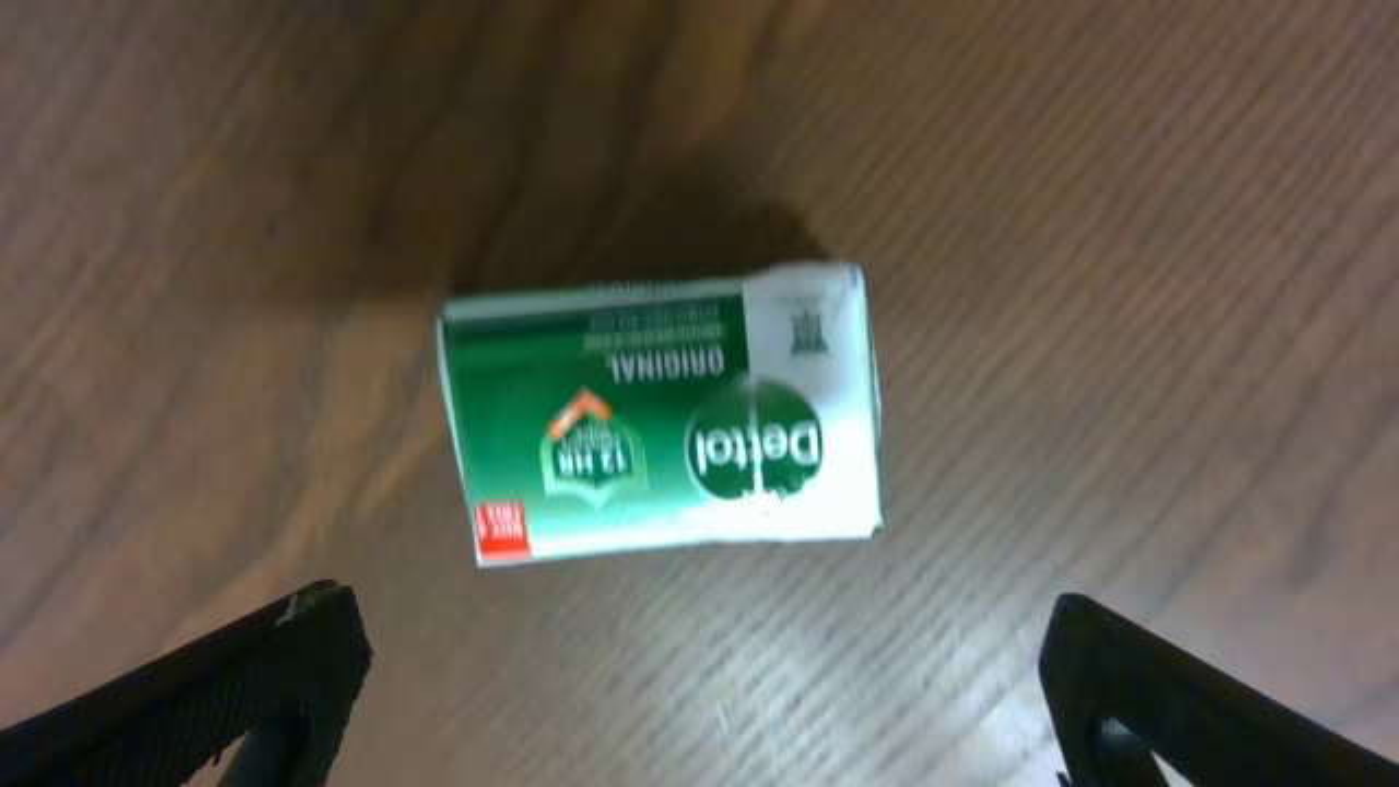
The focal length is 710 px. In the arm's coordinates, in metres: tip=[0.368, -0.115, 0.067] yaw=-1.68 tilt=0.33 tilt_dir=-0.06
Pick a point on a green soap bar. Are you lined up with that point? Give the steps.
Green soap bar: pixel (663, 405)
Spot straight below the gripper: (698, 533)
Gap right in the picture ≈ -0.007 m
Gap up in the picture ≈ 0.026 m
Picture right, in the arm's axes = (cos(yaw), sin(yaw)) = (cos(-1.68), sin(-1.68)) = (-0.109, -0.994)
Picture up, in the arm's axes = (-sin(yaw), cos(yaw)) = (0.994, -0.109)
Move = gap right × picture right + gap up × picture up = -0.007 × (-0.109, -0.994) + 0.026 × (0.994, -0.109) = (0.027, 0.004) m
New position = tip + move = (0.368, -0.115) + (0.027, 0.004) = (0.395, -0.111) m
Length of the move = √(0.027² + 0.004²) = 0.027 m
Lined up (within 0.02 m)? 0.027 ≥ 0.02, so no
